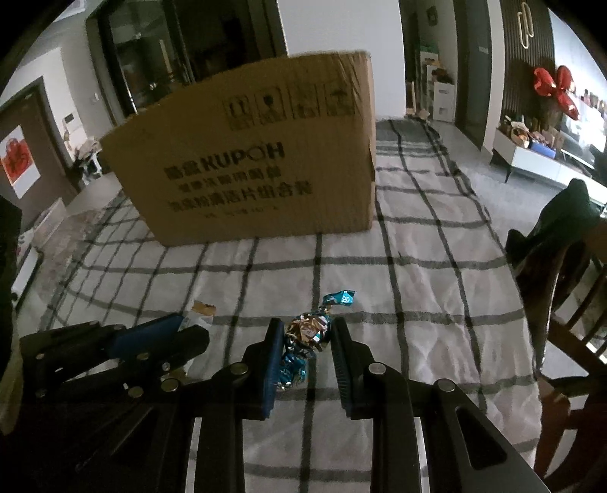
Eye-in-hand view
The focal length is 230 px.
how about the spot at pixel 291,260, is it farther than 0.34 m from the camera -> No
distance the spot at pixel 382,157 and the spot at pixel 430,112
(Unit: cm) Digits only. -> 323.8
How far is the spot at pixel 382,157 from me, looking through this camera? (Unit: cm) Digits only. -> 29.5
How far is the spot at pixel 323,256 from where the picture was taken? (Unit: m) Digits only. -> 0.194
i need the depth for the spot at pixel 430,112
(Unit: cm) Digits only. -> 240.0
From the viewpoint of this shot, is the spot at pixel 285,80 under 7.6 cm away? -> No
